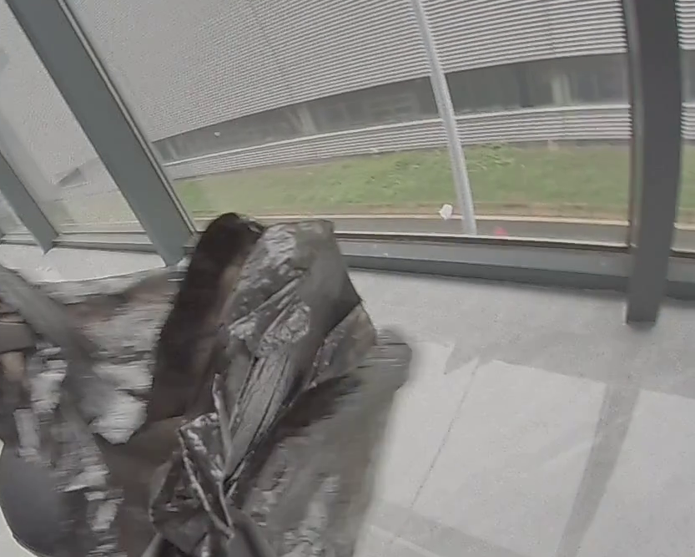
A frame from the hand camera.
> How much distance separates the camera from the point at column 167, row 69? Report lengths in inches. Use a full sentence.
The picture puts the point at column 167, row 69 at a depth of 41.6 inches.
> Is the point at column 250, row 175 less than 20 inches from the camera?
no
> camera to the point at column 417, row 184 distance pls
Report lengths in inches. Use a full sentence.
The estimated depth of the point at column 417, row 184 from the camera is 39.8 inches.
> Distance of the point at column 465, row 200 from the lens? Report lengths in inches. Use a full sentence.
The range from the camera to the point at column 465, row 200 is 38.4 inches.
